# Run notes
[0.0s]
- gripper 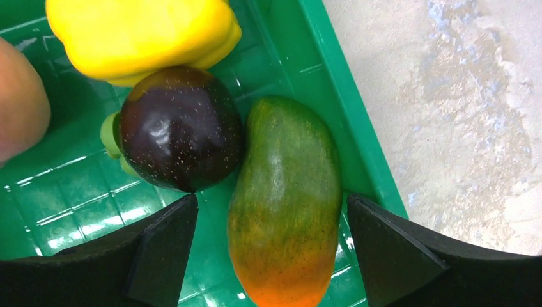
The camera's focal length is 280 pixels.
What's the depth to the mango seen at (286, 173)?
13.6 cm
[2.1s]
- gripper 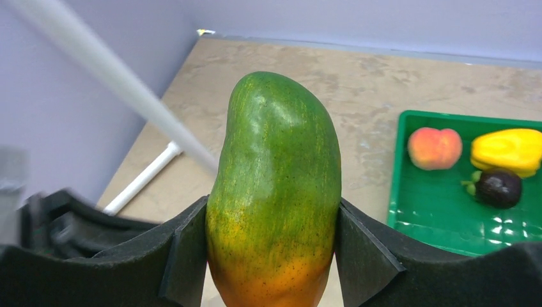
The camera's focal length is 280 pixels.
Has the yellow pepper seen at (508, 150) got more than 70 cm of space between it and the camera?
no
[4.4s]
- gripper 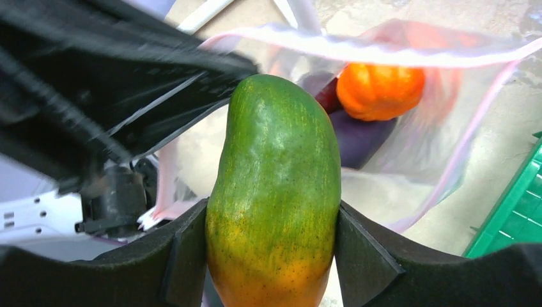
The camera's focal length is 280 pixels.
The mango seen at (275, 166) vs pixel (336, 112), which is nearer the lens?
the mango seen at (275, 166)
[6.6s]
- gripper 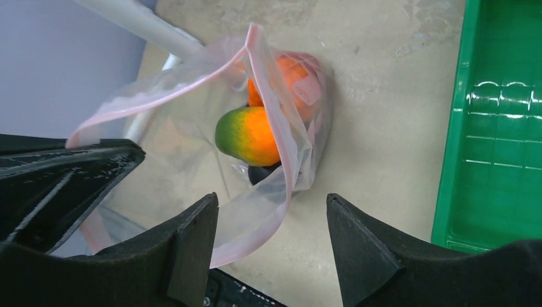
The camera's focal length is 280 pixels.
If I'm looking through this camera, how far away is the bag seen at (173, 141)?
53.1 cm
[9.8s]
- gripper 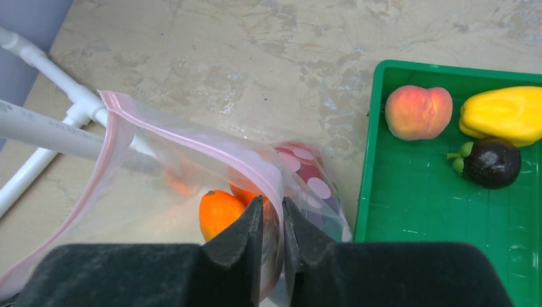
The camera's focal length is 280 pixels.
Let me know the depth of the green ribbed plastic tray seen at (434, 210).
37.1 cm
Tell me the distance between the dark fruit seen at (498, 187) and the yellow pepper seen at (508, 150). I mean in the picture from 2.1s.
6.4 cm
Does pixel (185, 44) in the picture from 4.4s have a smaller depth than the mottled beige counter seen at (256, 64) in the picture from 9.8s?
yes
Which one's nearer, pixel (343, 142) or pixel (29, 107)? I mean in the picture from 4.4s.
pixel (29, 107)
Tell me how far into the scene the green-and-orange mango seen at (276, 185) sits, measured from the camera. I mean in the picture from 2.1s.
11.0 cm
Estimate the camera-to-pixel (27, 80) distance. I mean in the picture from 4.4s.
9.0 cm
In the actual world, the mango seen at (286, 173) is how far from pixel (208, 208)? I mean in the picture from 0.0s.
7.2 cm
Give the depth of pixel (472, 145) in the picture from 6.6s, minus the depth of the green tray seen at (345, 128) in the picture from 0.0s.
16.3 cm
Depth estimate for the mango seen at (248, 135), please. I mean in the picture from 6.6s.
27.0 cm
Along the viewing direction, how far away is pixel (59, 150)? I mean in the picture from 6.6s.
14.6 cm
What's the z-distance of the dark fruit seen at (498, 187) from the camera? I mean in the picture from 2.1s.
40.5 cm
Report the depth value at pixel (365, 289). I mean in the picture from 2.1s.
9.4 cm
